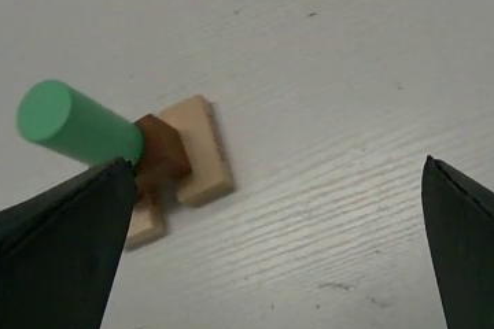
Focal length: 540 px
The green block at (56, 118) measures 2.7 cm across.
The object referred to as the green block at (56, 118) is roughly 6.2 cm long.
From the camera's viewpoint, the closer of the green block at (56, 118) and the light tan block at (191, 117) is the green block.
